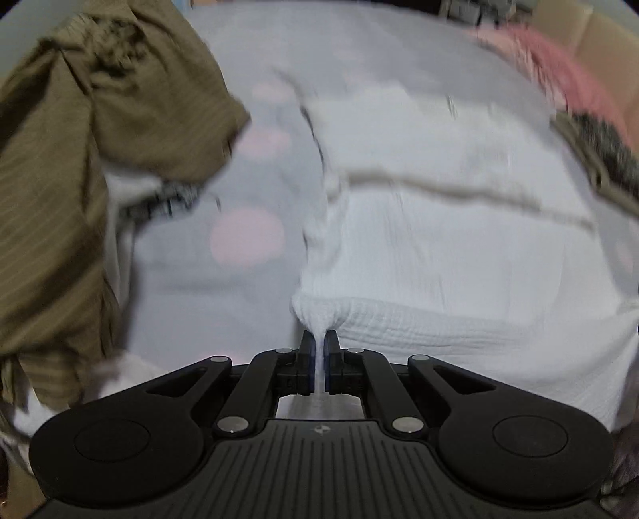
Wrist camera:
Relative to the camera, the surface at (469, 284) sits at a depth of 27.7 cm.
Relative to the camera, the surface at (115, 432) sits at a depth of 4.7 cm.
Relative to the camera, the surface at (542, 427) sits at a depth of 4.7 cm.
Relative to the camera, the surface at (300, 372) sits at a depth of 10.0 cm.
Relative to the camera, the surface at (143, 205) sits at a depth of 25.9 cm.
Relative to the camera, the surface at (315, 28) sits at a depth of 64.2 cm.
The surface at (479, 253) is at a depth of 29.6 cm.
